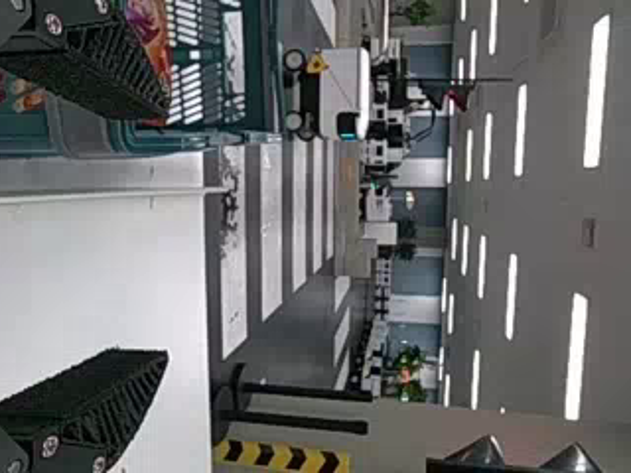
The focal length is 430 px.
> What's the range from the camera to the surface at (350, 231)?
A) 51.2 ft
B) 73.7 ft
C) 35.6 ft
D) 24.7 ft
D
> How far does the surface at (486, 215) lie from the point of view of this shot?
A) 10.7 ft
B) 16.9 ft
C) 26.8 ft
D) 6.8 ft
C
> How much distance separates the camera from the surface at (36, 298)?
A) 1.2 ft
B) 4.3 ft
C) 0.6 ft
D) 2.3 ft
A
> Report the depth value at the surface at (310, 158).
A) 26.8 ft
B) 9.4 ft
C) 15.9 ft
C
